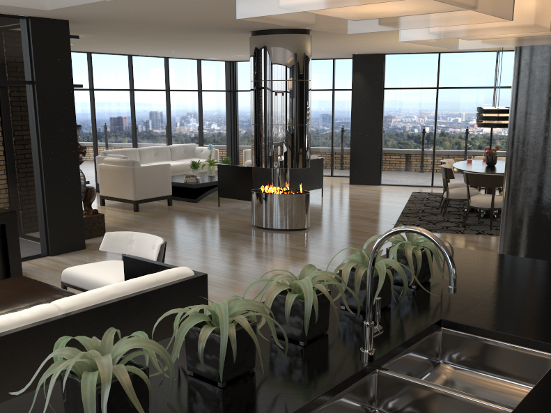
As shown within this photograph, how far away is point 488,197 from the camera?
892 centimetres

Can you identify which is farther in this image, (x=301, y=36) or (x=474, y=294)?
(x=301, y=36)

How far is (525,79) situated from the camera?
12.6 ft

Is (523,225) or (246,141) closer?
(523,225)

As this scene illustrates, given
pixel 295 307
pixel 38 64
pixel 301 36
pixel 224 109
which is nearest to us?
pixel 295 307

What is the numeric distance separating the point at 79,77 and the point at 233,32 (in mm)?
4632

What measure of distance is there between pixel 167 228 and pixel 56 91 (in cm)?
261

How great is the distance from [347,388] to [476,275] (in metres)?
1.24

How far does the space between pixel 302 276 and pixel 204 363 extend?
1.65 ft

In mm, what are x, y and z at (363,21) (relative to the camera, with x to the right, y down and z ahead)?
(287, -599, 2035)

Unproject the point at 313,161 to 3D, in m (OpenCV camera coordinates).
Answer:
(0.69, -0.83, 11.43)

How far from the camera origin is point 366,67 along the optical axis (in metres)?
13.0

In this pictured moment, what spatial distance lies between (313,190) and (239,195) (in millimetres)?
2671

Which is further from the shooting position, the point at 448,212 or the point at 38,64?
the point at 448,212

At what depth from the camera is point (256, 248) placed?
7740mm

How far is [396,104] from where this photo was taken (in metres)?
13.1

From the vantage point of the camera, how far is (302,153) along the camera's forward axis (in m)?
8.57

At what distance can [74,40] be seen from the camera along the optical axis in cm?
975

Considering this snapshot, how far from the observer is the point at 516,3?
208 cm

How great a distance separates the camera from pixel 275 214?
8.72 m

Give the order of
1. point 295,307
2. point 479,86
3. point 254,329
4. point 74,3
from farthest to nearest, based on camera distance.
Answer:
1. point 479,86
2. point 74,3
3. point 295,307
4. point 254,329

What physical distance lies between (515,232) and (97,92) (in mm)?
10095

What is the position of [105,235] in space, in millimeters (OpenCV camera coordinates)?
(-1529, 264, 5509)
